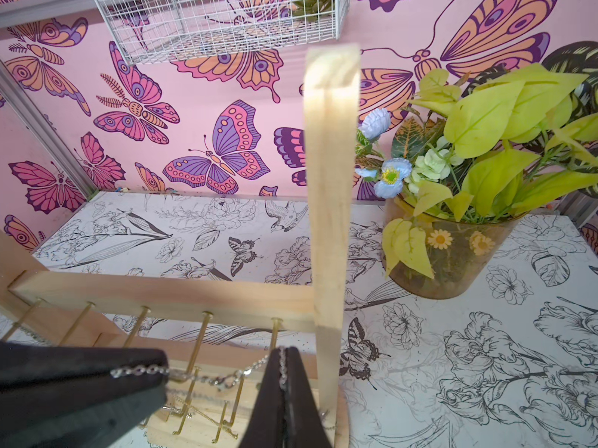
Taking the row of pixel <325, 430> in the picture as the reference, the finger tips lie above it.
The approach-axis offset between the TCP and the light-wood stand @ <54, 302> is 6 centimeters.
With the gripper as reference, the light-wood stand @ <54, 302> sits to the left.
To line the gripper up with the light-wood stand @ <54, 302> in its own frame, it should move 15 centimeters to the left and 3 centimeters down.
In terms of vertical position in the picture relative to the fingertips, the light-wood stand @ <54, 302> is further up.
